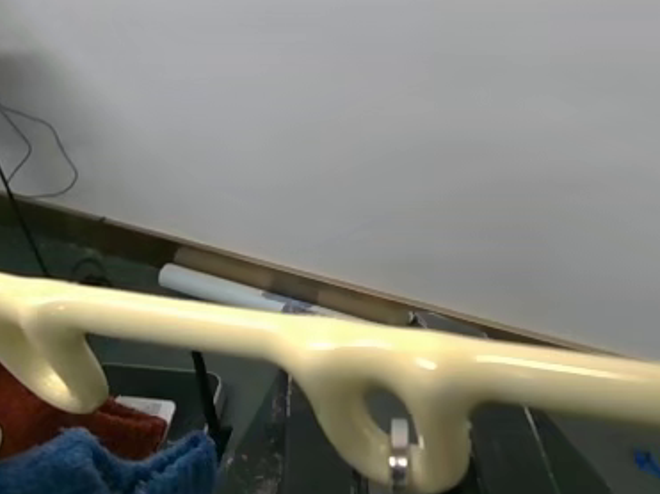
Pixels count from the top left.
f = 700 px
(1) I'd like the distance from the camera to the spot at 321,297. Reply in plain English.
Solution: About 1.187 meters.
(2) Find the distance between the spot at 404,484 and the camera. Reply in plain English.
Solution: The camera is 0.069 meters from the spot at 404,484.
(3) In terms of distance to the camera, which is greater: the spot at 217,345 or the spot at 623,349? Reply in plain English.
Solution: The spot at 623,349 is the more distant one.
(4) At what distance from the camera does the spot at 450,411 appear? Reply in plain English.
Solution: It's 0.064 meters away.
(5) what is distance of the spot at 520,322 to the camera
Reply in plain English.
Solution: Approximately 1.028 meters.
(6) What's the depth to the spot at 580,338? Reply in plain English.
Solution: 0.998 meters.
